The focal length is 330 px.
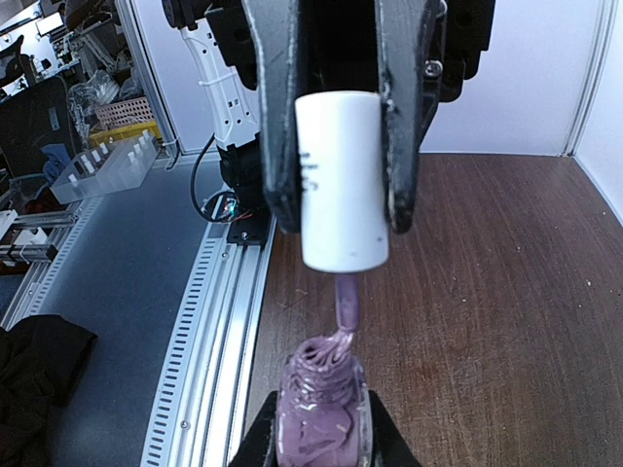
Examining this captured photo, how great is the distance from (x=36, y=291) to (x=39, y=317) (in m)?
0.133

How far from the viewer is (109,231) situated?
607 mm

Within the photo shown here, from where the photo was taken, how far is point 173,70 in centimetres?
62.1

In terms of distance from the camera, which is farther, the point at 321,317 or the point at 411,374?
the point at 321,317

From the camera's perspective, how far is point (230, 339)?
424mm

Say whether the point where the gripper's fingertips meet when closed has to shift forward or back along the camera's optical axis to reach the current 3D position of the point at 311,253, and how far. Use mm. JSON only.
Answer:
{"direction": "back", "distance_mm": 33}

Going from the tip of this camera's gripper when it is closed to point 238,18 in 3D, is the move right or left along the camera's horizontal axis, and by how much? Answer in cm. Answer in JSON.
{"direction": "left", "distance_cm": 2.9}

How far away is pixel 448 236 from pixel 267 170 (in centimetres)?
51.0

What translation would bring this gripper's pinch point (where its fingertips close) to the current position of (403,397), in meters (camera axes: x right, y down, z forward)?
(0.102, 0.142, 0.257)

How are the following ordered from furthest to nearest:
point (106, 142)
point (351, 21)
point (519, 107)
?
1. point (106, 142)
2. point (519, 107)
3. point (351, 21)

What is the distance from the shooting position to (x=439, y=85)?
98mm

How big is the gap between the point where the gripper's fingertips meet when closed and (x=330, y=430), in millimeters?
34

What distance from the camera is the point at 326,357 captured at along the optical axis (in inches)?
2.89

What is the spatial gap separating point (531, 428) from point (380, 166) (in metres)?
0.422

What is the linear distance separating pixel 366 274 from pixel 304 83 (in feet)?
1.431

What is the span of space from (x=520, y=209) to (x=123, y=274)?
0.736m

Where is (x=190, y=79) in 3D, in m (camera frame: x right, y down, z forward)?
(-0.276, -0.334, 0.638)

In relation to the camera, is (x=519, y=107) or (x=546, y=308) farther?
(x=519, y=107)

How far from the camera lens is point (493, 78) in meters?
0.591

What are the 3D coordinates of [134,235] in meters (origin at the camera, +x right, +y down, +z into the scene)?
(-0.358, 0.009, 0.587)

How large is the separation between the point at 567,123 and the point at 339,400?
89.7 cm

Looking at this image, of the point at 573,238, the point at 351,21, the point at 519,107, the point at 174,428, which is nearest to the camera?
the point at 351,21

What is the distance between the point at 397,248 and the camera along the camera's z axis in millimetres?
508

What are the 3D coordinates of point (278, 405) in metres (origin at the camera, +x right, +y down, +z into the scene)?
(-0.008, 0.039, 0.068)

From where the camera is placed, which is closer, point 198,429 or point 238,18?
point 238,18

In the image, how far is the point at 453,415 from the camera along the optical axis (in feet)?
1.060

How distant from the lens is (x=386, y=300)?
446 mm
